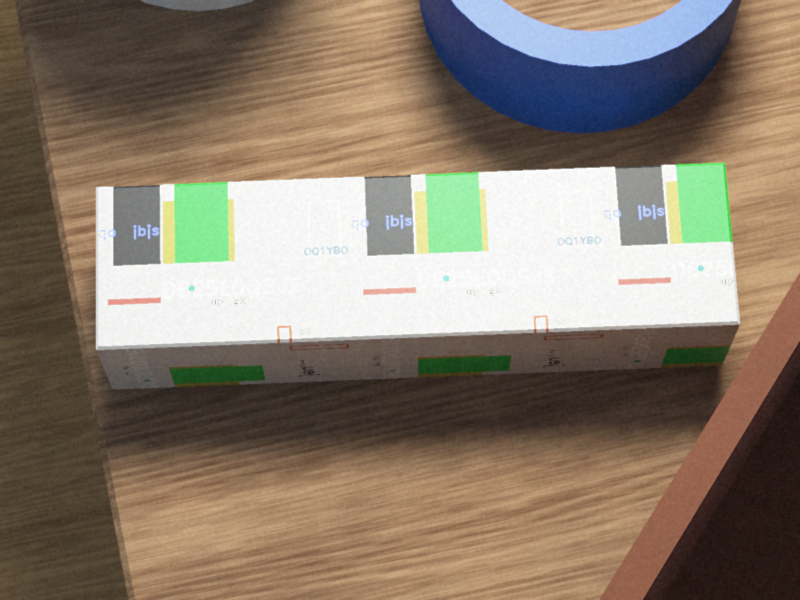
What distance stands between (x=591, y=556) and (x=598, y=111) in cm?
12.9

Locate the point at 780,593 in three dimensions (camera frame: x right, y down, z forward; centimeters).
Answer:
(10.5, 8.1, 64.1)

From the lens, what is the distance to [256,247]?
0.635 metres

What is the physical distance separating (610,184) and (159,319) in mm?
129

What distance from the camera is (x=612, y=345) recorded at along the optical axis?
64.2 centimetres

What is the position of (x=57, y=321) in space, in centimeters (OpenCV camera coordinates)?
(-21.7, 1.4, 146.9)

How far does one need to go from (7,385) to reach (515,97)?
2.748ft

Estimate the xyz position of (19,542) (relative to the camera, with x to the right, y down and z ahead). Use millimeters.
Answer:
(-234, 149, 1423)

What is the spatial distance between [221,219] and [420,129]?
0.264ft

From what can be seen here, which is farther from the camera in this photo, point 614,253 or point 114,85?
point 114,85

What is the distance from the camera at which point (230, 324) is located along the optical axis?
0.628 m

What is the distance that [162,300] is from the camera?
24.81 inches

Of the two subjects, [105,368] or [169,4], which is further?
[169,4]

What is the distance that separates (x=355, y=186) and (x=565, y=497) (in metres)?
0.106

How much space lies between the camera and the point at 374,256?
0.634 meters

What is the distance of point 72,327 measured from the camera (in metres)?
1.467

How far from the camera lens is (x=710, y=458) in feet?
1.408

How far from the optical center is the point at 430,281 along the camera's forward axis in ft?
2.072

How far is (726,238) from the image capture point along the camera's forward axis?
2.084ft

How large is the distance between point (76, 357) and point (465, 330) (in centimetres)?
86.3

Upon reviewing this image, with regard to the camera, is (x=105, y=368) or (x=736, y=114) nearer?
(x=105, y=368)
